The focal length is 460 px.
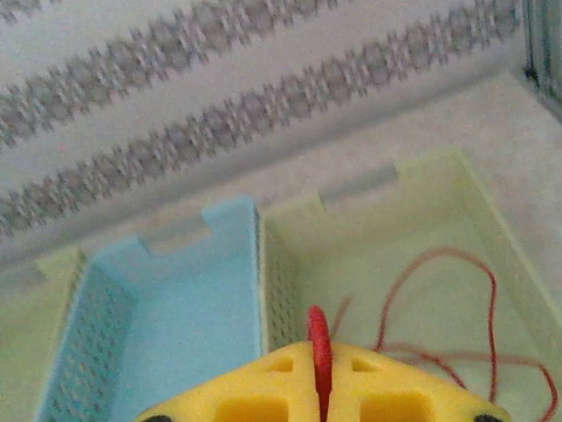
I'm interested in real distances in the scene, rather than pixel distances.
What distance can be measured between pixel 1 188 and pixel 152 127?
0.251 meters

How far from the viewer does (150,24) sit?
565mm

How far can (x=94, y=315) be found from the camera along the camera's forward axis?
51.6cm

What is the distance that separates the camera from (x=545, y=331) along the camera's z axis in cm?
31.8

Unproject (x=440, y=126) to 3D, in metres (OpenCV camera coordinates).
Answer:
(0.210, -0.112, 0.589)

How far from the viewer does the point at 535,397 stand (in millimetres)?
330

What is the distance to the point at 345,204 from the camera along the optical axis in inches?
18.43

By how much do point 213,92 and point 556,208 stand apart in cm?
44.1

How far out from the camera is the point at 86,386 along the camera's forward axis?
0.468 meters

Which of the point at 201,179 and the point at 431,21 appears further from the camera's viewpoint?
the point at 201,179

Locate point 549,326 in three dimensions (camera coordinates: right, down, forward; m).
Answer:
(0.185, 0.080, 0.305)

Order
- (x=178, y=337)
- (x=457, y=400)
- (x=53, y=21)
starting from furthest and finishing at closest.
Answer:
(x=53, y=21) > (x=178, y=337) > (x=457, y=400)

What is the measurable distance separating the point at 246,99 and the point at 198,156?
119 mm

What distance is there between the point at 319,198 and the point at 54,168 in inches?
17.09

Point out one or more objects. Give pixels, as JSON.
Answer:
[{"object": "red strand", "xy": [320, 338]}]

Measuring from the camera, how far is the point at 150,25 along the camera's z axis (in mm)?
566

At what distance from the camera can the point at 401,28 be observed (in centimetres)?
58.5

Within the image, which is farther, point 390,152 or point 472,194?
point 390,152
